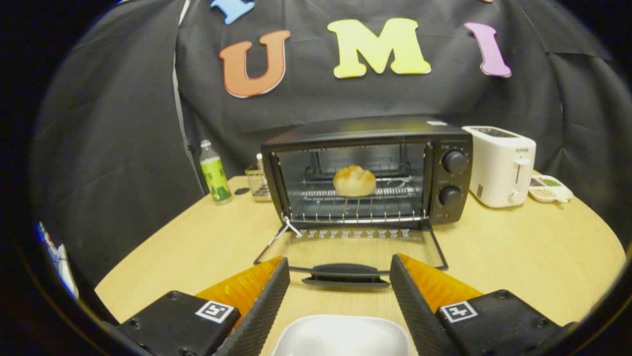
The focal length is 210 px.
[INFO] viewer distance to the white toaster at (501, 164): 0.277 meters
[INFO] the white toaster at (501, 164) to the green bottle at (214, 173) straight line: 0.678 meters
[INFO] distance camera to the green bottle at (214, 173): 0.525 meters
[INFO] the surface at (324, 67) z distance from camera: 0.631 meters
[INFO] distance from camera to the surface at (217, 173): 0.530 meters
